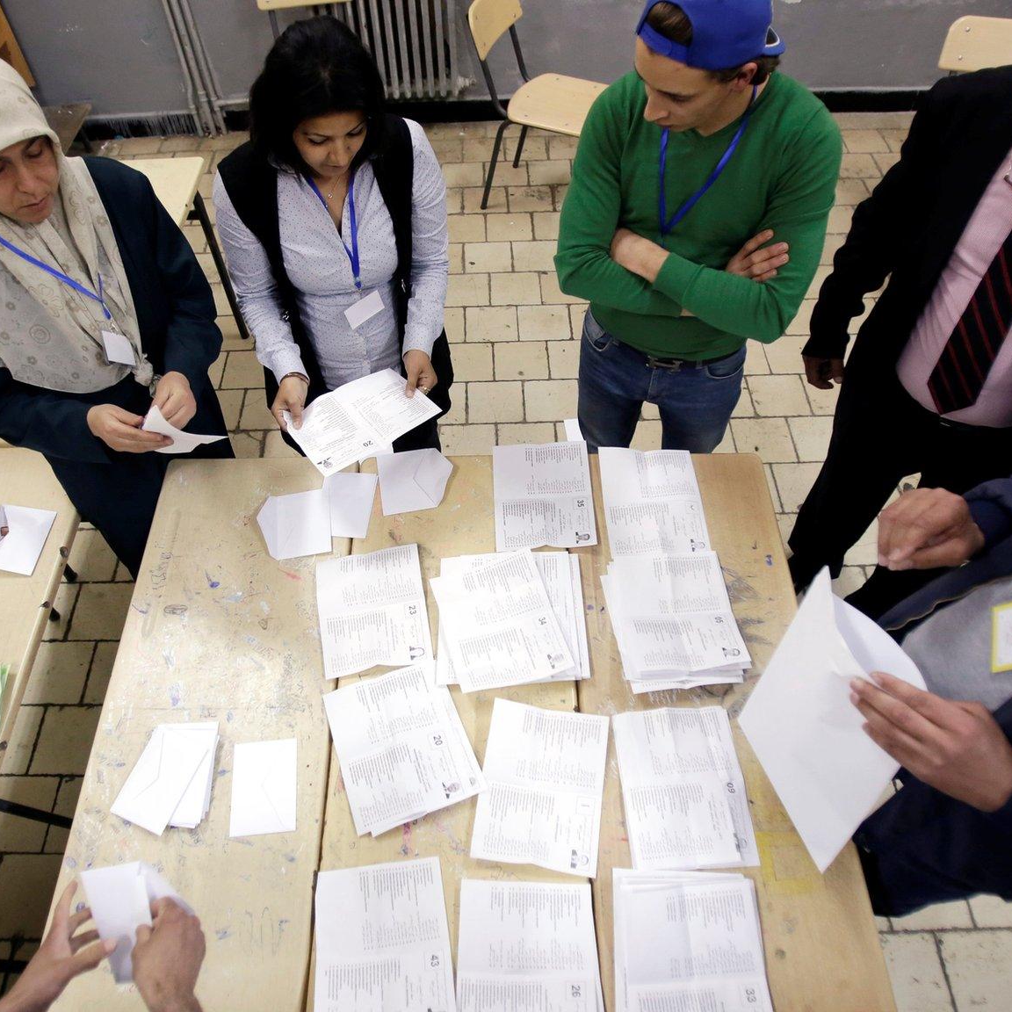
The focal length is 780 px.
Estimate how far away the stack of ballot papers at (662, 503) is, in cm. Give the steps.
Endpoints: (603, 503), (702, 503)
Actual span ≈ 26.3 cm
Span in pixels = 702 - 603 = 99 px
Distance from the camera = focal length × actual span / span in pixels = 780 × 26.3 / 99 = 207.2 cm
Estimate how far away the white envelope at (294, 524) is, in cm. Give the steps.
Endpoints: (259, 530), (329, 519)
Actual span ≈ 18.9 cm
Span in pixels = √((329 - 259)² + (530 - 519)²) = 71 px
Distance from the camera = focal length × actual span / span in pixels = 780 × 18.9 / 71 = 207.6 cm
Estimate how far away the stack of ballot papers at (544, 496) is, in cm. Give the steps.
Endpoints: (550, 442), (550, 547)
Actual span ≈ 28.2 cm
Span in pixels = 547 - 442 = 105 px
Distance from the camera = focal length × actual span / span in pixels = 780 × 28.2 / 105 = 209.5 cm
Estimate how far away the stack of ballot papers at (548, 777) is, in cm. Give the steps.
Endpoints: (557, 710), (533, 865)
Actual span ≈ 32.7 cm
Span in pixels = √((557 - 533)² + (865 - 710)²) = 157 px
Distance from the camera = focal length × actual span / span in pixels = 780 × 32.7 / 157 = 162.5 cm
